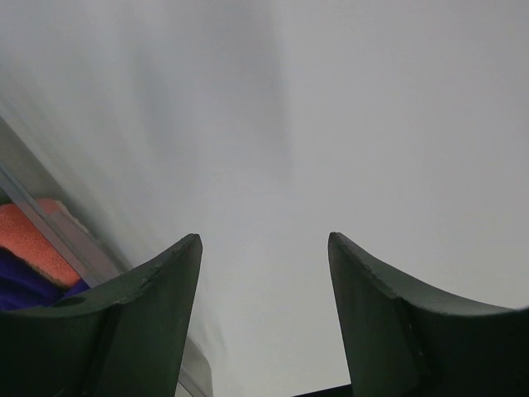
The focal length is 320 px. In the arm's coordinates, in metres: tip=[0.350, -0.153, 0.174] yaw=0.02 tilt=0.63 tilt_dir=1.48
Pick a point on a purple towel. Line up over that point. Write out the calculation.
Purple towel: at (25, 289)
Where the gripper would land: (251, 177)
Offset right in the picture ≈ -0.194 m
Offset up in the picture ≈ -0.083 m
Picture right, in the arm's axes = (cos(yaw), sin(yaw)) = (cos(0.02), sin(0.02)) = (1.000, 0.020)
Picture up, in the arm's axes = (-sin(yaw), cos(yaw)) = (-0.020, 1.000)
Move = offset right * picture right + offset up * picture up = -0.194 * (1.000, 0.020) + (-0.083) * (-0.020, 1.000) = (-0.192, -0.087) m
New position = tip + move = (0.350, -0.153) + (-0.192, -0.087) = (0.158, -0.240) m
Distance to move = sqrt((-0.192)^2 + (-0.087)^2) = 0.211 m
Already lined up (within 0.02 m)? 0.211 >= 0.02, so no
